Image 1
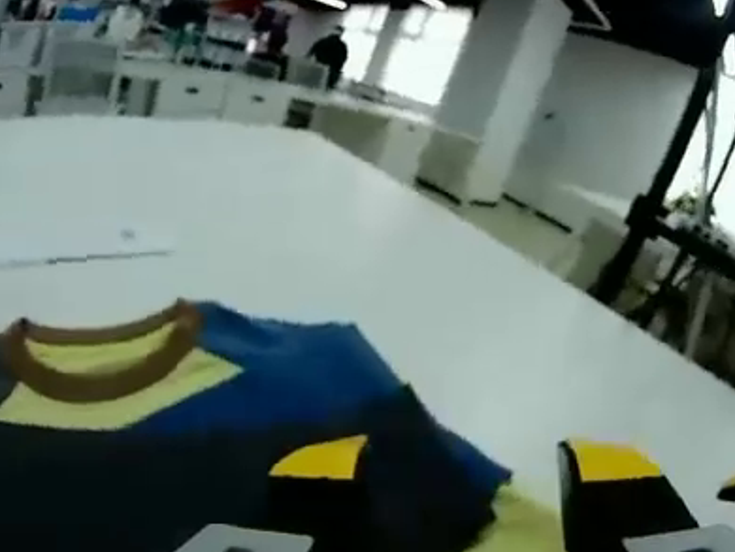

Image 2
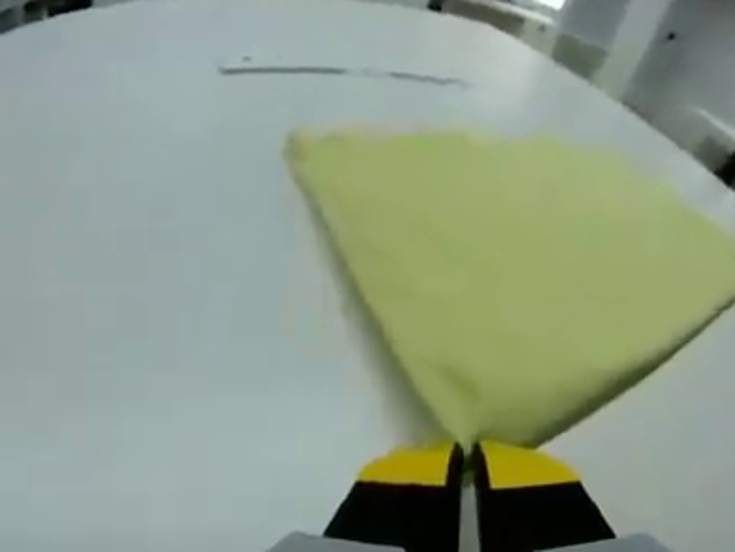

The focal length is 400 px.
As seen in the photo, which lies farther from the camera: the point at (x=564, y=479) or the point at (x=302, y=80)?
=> point at (x=302, y=80)
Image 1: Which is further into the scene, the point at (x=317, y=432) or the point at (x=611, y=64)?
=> point at (x=611, y=64)
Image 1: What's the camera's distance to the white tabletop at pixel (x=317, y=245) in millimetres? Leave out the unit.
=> 393
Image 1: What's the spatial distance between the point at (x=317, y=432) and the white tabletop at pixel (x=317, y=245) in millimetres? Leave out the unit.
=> 233
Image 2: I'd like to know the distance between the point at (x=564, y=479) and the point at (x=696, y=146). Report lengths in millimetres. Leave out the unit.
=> 2373
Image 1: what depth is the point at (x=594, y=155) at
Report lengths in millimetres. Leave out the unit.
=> 3970
